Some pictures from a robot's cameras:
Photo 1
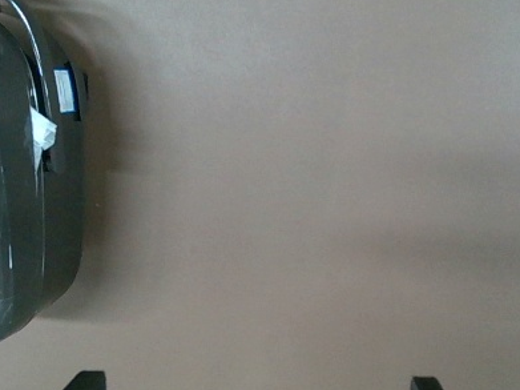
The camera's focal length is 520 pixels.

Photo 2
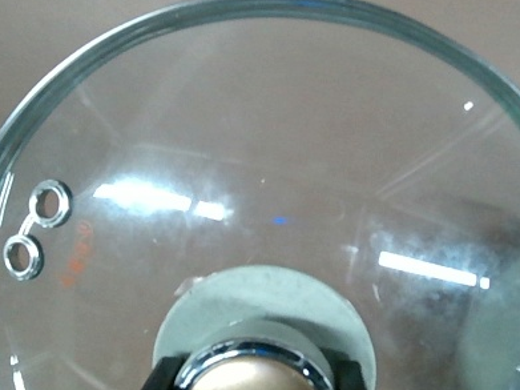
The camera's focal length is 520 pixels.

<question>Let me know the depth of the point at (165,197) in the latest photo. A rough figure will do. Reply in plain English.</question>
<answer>From where the picture was taken, the point at (165,197) in the latest photo is about 20 cm away.</answer>
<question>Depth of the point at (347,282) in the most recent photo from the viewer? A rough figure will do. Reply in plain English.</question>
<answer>In camera coordinates, the point at (347,282) in the most recent photo has a depth of 25 cm.</answer>
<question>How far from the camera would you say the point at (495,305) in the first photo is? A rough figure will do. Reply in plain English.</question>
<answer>The camera sees the point at (495,305) in the first photo at a depth of 64 cm.</answer>
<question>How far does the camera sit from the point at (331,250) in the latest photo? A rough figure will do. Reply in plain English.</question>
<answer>From where the picture was taken, the point at (331,250) in the latest photo is about 26 cm away.</answer>
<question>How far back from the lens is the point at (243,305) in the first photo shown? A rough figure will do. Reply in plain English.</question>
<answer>Seen from the camera, the point at (243,305) in the first photo shown lies at a depth of 68 cm.</answer>
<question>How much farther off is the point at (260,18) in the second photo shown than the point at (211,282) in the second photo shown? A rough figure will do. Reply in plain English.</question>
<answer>With the point at (211,282) in the second photo shown set to zero depth, the point at (260,18) in the second photo shown sits at 3 cm.</answer>
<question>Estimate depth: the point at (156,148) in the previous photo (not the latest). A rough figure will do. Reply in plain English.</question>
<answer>Measured from the camera, the point at (156,148) in the previous photo (not the latest) is 65 cm away.</answer>
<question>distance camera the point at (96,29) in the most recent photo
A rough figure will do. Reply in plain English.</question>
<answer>The distance between the lens and the point at (96,29) in the most recent photo is 52 cm.</answer>
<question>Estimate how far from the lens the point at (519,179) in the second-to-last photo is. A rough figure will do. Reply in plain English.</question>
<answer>The camera sees the point at (519,179) in the second-to-last photo at a depth of 61 cm.</answer>
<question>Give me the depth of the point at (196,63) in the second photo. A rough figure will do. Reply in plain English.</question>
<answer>Seen from the camera, the point at (196,63) in the second photo lies at a depth of 20 cm.</answer>
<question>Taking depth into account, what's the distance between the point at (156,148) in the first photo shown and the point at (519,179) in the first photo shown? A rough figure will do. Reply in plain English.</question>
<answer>As the crow flies, the point at (156,148) in the first photo shown to the point at (519,179) in the first photo shown is 45 cm.</answer>
